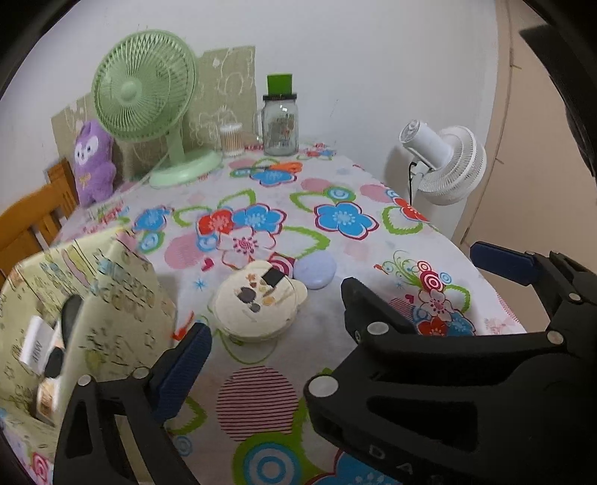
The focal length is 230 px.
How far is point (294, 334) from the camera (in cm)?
17.5
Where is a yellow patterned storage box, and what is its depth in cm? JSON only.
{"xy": [123, 299], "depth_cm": 10.3}
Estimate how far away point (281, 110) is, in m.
0.40
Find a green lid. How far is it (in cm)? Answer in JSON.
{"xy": [280, 84], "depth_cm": 35.8}
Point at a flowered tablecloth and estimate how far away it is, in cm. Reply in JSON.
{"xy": [336, 220], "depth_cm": 28.4}
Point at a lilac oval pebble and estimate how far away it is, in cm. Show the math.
Pixel: (315, 271)
Edge pixels: (299, 280), (335, 260)
Size in the image = √((335 - 299)² + (280 - 260)²) = 41 px
Real size ≈ 4.0 cm
Depth = focal length · real size / size in the image = 230 · 4.0 / 41 = 22.4 cm
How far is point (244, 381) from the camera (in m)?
0.15
